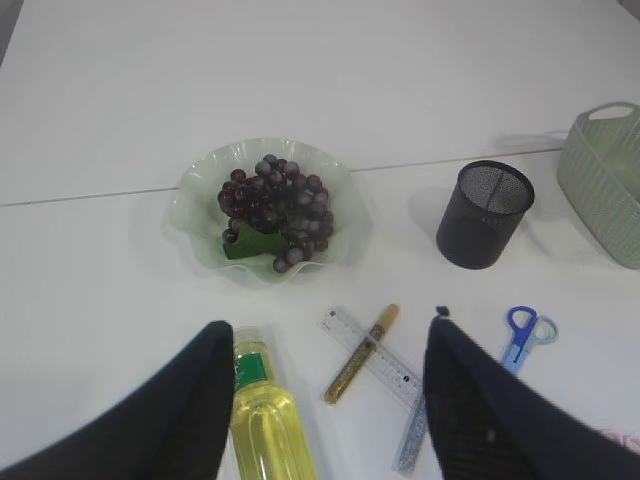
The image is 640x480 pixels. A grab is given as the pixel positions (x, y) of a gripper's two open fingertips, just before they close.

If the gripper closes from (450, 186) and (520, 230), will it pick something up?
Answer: Yes

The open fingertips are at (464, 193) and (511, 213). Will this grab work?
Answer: No

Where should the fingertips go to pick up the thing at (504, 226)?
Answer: [[450, 187], [527, 220]]

